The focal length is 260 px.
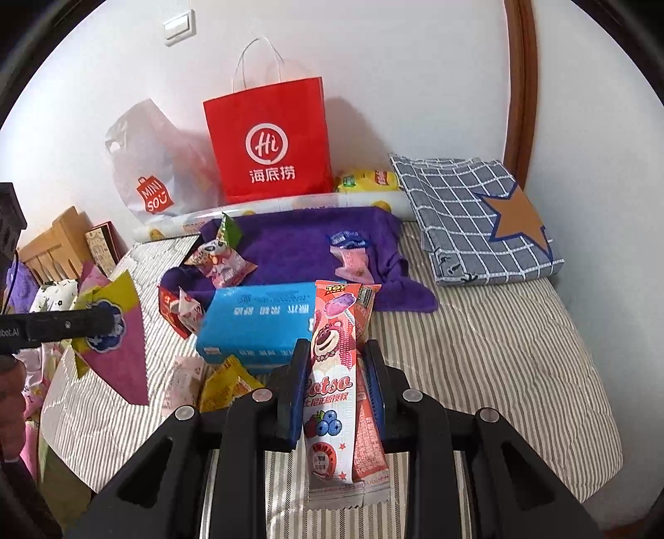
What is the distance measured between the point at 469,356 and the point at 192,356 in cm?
32.0

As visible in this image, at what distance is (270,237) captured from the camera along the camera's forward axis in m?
0.444

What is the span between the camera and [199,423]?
2.42 inches

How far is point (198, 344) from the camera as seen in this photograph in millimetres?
221

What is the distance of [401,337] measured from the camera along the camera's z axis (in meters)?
0.284

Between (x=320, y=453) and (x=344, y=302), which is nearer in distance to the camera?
(x=320, y=453)

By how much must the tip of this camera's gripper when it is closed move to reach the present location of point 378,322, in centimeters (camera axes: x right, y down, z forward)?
(4.8, 1.2, 17.3)

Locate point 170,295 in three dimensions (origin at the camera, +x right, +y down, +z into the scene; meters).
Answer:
(-0.215, 0.017, 0.278)

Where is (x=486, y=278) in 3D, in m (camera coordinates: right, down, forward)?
(0.209, -0.006, 0.316)

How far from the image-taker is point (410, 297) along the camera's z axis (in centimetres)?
30.5

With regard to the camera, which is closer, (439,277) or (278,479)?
(278,479)

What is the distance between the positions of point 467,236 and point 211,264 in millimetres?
390

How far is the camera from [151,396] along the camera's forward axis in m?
0.227

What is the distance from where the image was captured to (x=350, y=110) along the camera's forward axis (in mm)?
470

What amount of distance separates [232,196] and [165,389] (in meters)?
0.408

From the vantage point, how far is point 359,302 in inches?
4.78

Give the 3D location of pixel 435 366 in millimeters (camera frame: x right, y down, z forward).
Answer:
(106, 91, 253)

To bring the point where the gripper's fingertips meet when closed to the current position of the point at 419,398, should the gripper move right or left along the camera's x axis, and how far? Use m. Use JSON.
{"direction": "right", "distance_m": 0.026}

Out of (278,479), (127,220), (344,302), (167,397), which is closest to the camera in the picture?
(344,302)

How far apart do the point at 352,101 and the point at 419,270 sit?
39.9 cm

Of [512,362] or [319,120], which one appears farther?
[319,120]

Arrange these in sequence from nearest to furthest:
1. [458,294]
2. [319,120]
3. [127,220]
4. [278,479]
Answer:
1. [278,479]
2. [458,294]
3. [319,120]
4. [127,220]

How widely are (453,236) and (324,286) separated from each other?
0.946 feet

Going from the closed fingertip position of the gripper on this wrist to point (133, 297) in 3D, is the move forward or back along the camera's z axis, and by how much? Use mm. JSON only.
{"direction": "forward", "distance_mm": 21}

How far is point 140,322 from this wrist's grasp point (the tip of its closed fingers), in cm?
15.3

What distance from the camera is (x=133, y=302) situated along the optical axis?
0.487 ft

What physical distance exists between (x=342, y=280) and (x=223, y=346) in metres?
0.182
